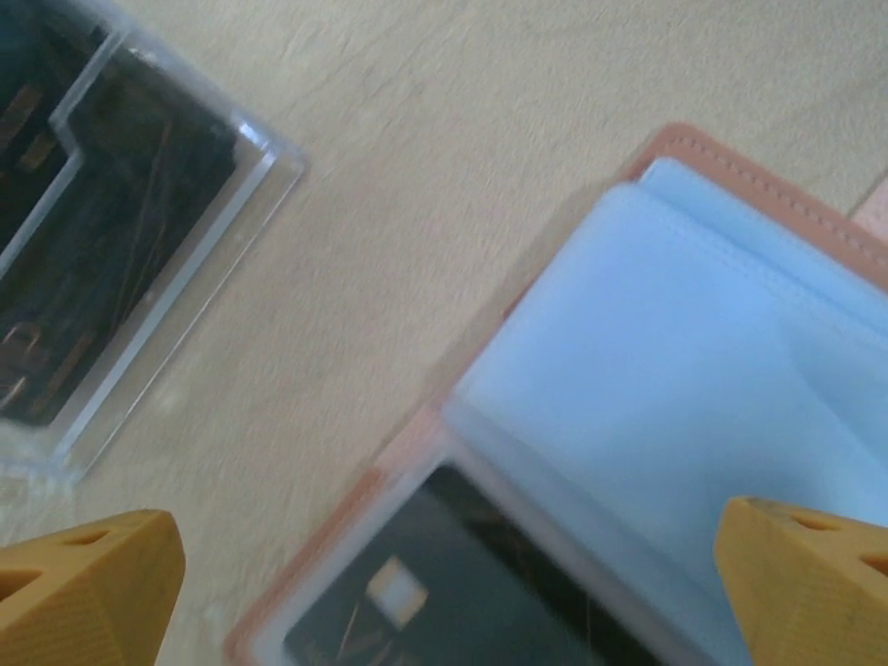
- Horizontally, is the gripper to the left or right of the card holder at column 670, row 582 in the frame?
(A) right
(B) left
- (B)
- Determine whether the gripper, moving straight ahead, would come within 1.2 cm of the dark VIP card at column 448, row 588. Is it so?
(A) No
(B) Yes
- (A)
